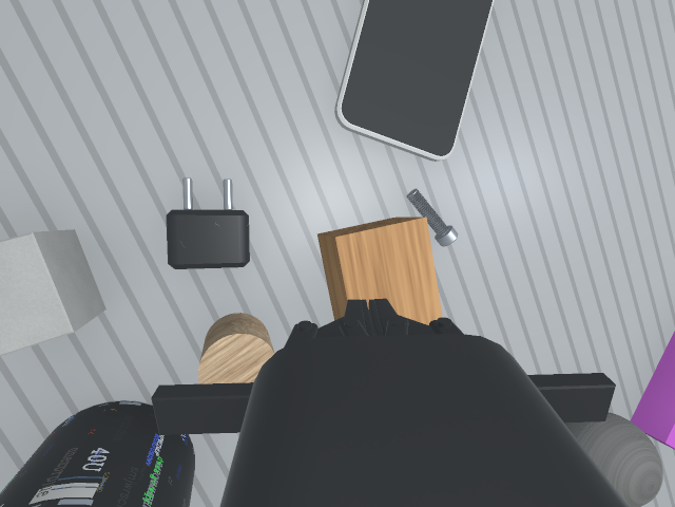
**How far is the cube @ 44,288 from me, looking through this camera?**
Maybe 14.6cm.

**How far does the camera sit from the cylinder @ 234,350?**
The camera is 16.9cm from the cylinder @ 234,350.

**What's nearer the camera in this picture, the phone @ 412,72 or the block @ 383,266?**
The block sits closer.

**how far is it pixel 227,194 to the cylinder @ 234,350**
Somewhere around 7.6cm.

**How distant is the ball @ 622,456 from the bolt @ 434,220?**
Around 17.9cm.

